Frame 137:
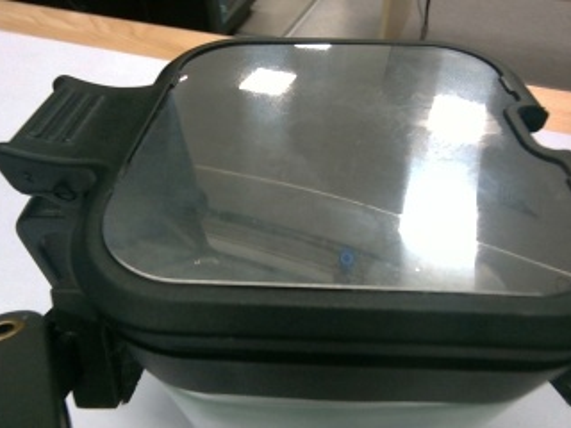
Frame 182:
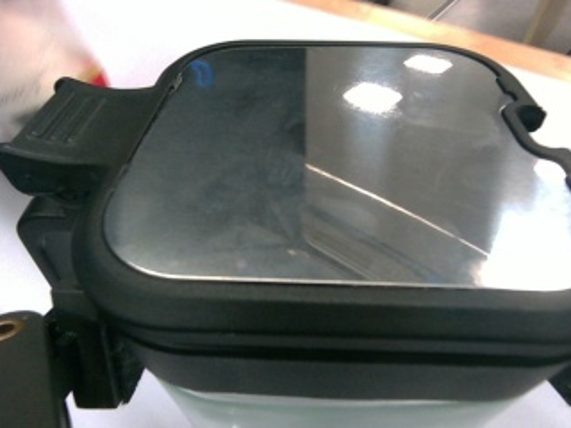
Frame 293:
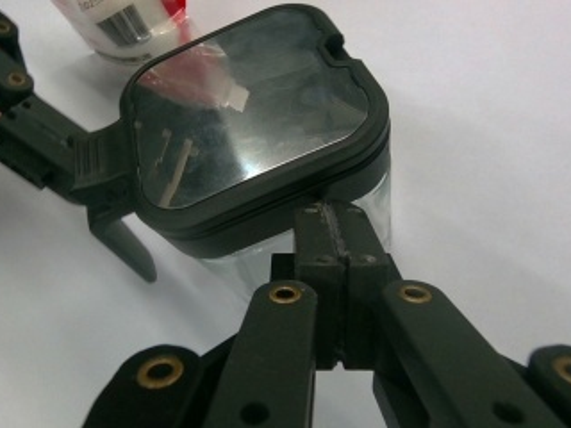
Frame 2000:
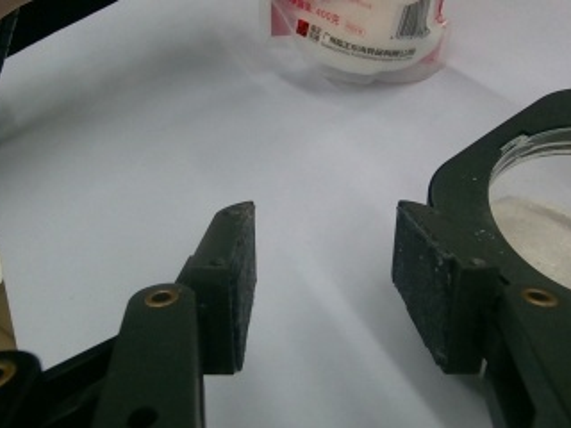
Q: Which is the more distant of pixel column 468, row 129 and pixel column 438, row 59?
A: pixel column 438, row 59
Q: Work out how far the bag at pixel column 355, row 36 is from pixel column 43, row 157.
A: 0.25 m
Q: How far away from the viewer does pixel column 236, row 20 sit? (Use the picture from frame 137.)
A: 1.59 m
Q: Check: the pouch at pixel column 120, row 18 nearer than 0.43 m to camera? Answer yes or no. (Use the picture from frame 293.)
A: yes
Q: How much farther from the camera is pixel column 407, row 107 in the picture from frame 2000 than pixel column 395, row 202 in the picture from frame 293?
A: 0.06 m
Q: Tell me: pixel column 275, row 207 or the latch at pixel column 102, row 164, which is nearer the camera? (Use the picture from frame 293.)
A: pixel column 275, row 207
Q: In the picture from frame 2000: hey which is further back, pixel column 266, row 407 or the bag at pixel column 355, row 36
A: the bag at pixel column 355, row 36
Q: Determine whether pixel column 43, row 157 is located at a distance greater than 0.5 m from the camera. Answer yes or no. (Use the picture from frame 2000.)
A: no
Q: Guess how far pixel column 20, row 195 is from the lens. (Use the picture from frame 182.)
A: 0.25 m
